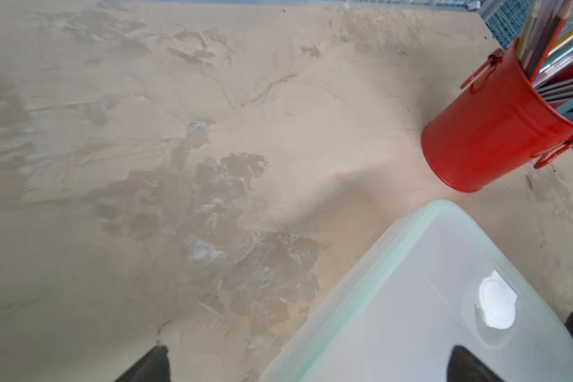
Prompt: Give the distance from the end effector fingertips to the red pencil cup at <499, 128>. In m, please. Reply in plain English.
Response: It measures 0.254 metres.

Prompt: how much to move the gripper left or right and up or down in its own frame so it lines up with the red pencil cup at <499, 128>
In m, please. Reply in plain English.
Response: Move the gripper 0.168 metres right and 0.026 metres up.

